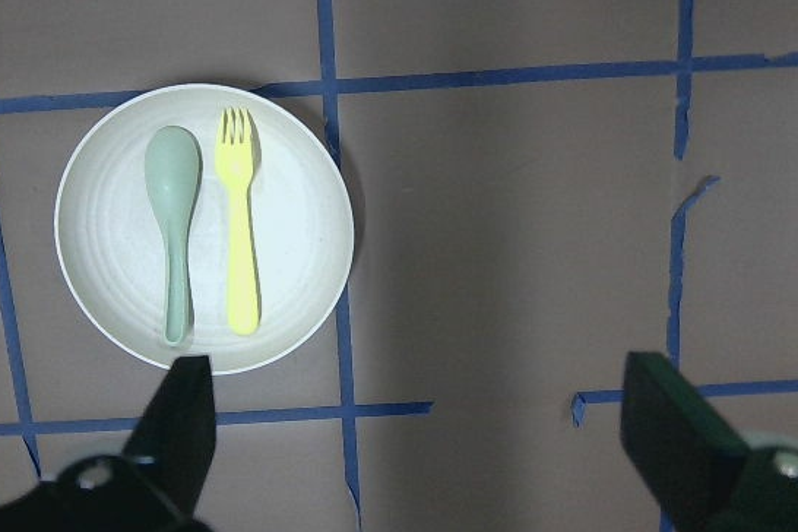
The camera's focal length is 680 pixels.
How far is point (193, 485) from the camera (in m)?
0.129
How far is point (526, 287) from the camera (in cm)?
49.2
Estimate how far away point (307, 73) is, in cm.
46.0
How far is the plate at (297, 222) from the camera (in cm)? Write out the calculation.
Actual size ≈ 20.1 cm
Edges: (54, 229), (352, 229)
Apparent size = 352 - 54 = 298 px
Distance = focal length × actual size / apparent size = 680 × 20.1 / 298 = 45.9 cm
